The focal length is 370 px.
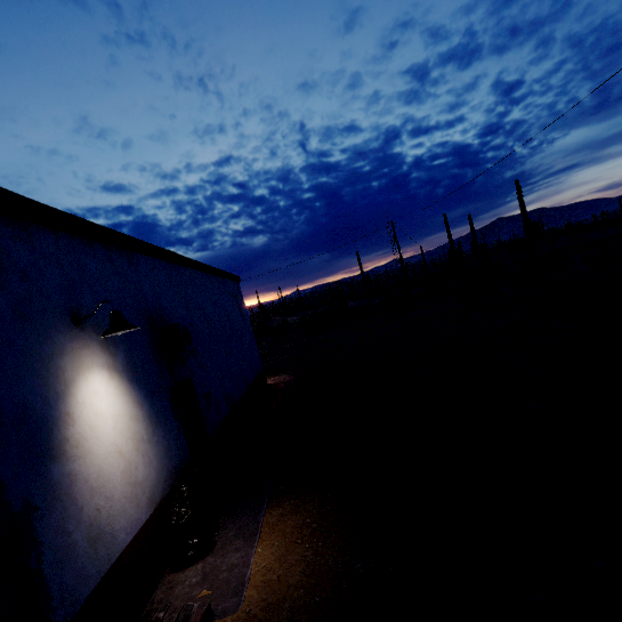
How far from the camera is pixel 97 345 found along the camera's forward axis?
15.9ft

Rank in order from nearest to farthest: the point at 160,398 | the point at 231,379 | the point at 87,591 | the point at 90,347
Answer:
1. the point at 87,591
2. the point at 90,347
3. the point at 160,398
4. the point at 231,379

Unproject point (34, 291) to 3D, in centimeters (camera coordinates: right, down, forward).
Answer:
(-308, -21, 401)

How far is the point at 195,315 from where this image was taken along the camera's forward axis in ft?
30.2

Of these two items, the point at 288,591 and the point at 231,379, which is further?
the point at 231,379

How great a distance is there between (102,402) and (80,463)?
0.86 metres

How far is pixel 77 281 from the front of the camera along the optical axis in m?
4.81

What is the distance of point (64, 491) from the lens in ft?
11.7

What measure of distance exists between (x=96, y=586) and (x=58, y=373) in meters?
2.27

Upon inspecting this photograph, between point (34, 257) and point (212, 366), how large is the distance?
223 inches

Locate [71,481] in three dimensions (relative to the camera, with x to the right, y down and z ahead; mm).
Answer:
(-2535, 1794, 3702)

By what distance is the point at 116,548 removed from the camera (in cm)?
406

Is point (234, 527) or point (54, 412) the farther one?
point (234, 527)

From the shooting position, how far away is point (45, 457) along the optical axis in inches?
137

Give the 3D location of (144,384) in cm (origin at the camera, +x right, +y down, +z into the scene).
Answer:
(-269, 118, 575)

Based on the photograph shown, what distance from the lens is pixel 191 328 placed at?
738 centimetres

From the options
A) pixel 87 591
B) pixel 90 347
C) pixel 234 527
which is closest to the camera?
pixel 87 591

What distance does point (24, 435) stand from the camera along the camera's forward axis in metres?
3.32

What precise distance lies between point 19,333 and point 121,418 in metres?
1.79

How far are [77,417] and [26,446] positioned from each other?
0.76 m

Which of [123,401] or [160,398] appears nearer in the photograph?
[123,401]

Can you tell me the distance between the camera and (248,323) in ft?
52.0

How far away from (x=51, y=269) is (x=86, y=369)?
1.27 metres
